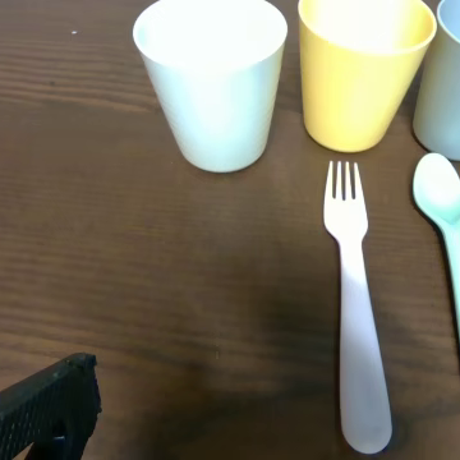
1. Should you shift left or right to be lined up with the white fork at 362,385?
With respect to the fingers, the white fork at 362,385 is located on the right.
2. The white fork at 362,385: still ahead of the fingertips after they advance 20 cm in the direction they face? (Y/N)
N
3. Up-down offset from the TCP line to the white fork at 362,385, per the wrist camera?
In tool coordinates, the vertical delta from the gripper's pointing axis to the white fork at 362,385 is 7.6 cm down.
